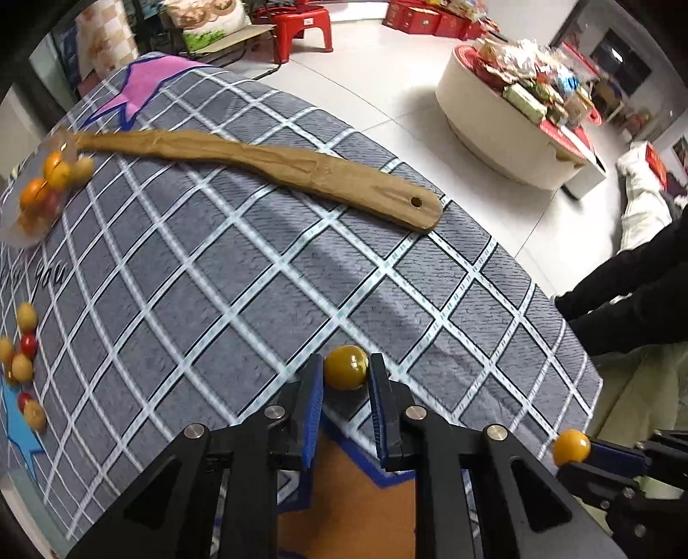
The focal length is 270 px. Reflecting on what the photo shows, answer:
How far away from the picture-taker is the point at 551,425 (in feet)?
0.431

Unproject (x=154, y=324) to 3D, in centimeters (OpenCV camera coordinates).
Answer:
(-11.5, 1.9, 12.8)

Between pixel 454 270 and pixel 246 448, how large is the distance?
0.479ft

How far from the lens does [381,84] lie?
102.9 cm

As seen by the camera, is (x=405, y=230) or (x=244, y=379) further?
(x=405, y=230)

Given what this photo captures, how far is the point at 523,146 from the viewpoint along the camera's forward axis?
0.706 metres

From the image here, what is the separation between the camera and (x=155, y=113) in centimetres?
16.6

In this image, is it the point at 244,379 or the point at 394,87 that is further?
the point at 394,87

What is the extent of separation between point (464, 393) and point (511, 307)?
0.213ft

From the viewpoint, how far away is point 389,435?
7.3 centimetres

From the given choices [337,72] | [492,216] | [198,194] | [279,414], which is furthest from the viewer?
[337,72]

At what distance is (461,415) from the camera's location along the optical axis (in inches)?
5.22

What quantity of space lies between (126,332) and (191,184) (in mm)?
110

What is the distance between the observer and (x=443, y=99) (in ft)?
2.851

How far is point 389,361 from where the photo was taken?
138 millimetres

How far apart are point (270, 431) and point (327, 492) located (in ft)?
0.268

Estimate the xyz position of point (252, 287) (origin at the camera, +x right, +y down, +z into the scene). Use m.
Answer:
(-0.052, -0.003, 0.141)

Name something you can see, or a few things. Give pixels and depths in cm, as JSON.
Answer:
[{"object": "small glossy yellow round fruit", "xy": [346, 367], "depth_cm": 11.7}]
